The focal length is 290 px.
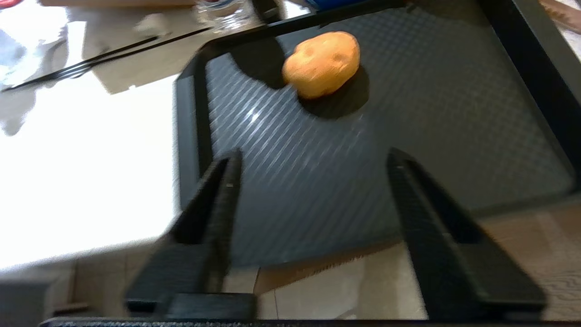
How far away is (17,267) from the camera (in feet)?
1.099

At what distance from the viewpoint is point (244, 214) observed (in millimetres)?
316

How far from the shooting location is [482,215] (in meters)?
0.274

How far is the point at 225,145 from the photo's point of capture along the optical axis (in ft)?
1.167

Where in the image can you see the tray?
(430,136)

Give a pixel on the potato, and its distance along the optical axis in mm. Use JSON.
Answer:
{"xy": [322, 63], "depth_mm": 315}
